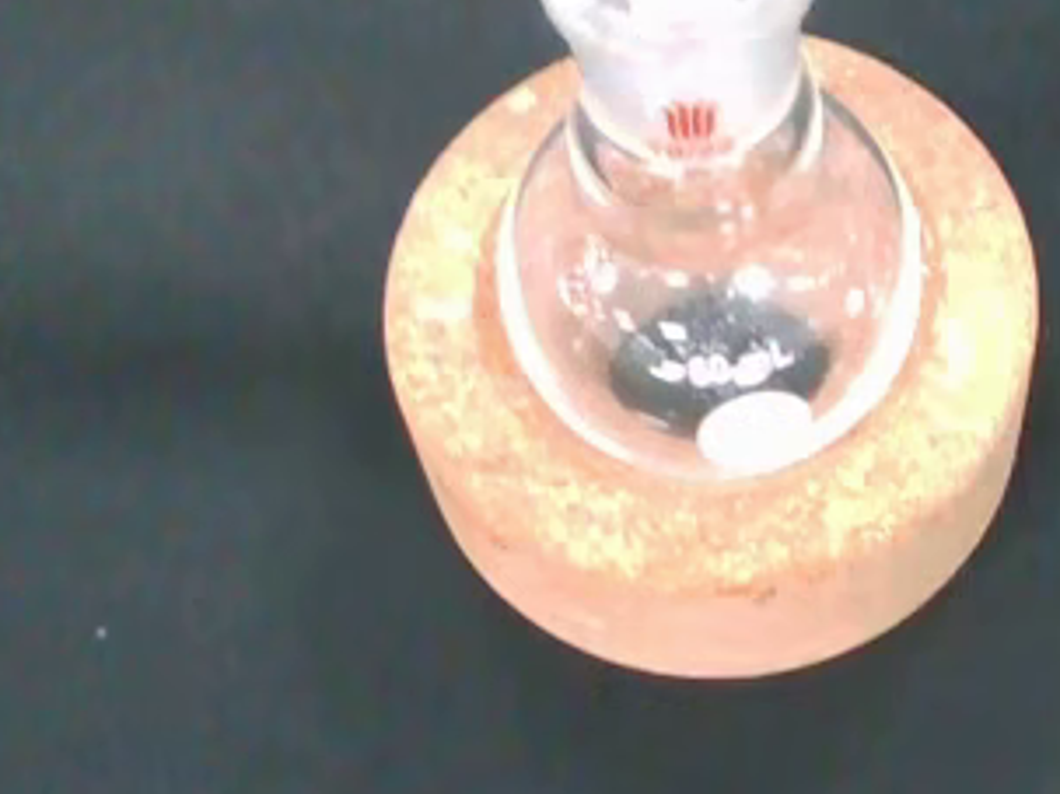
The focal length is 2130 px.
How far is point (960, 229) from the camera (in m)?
0.256
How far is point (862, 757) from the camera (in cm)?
26.1
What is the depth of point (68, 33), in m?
0.309
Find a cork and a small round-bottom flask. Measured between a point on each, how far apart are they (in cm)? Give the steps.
Cork: pixel (662, 575), depth ≈ 24.2 cm
Small round-bottom flask: pixel (708, 264), depth ≈ 23.4 cm
Gap across the image ≈ 3.5 cm
Depth gap = 24.2 − 23.4 = 0.8 cm
Distance = √(gap across the image² + depth gap²) = √(3.5² + 0.8²) = 3.6 cm
